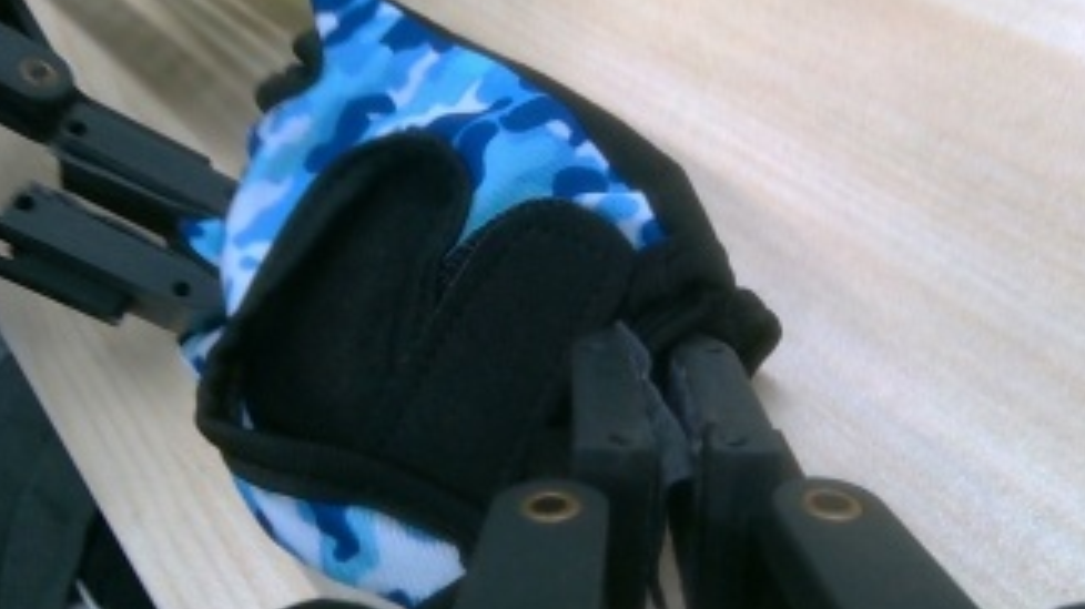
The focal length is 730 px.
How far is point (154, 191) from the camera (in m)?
0.14
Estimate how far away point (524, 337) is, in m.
0.09
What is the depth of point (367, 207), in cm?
9.9
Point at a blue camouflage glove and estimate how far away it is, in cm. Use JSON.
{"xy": [464, 224], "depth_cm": 9.5}
